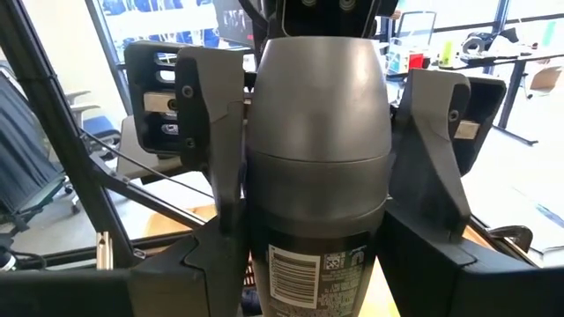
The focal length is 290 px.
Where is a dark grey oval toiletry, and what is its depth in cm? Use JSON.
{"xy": [318, 132], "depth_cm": 7.0}
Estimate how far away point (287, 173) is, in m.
0.07
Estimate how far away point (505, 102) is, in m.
2.81
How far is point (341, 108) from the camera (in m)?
0.07
